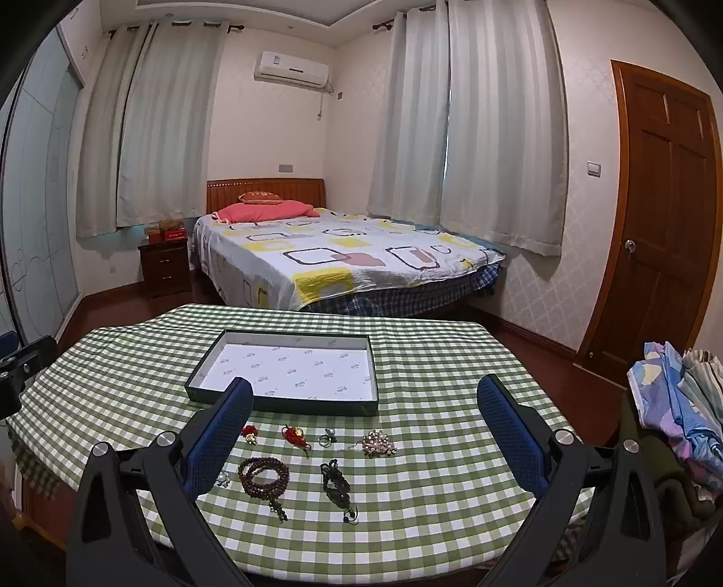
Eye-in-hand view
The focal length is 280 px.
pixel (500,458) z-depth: 33.3 cm
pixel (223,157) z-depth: 225.2 cm
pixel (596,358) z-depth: 130.7 cm
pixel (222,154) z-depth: 222.8 cm
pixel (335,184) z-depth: 294.6 cm
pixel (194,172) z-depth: 200.0 cm
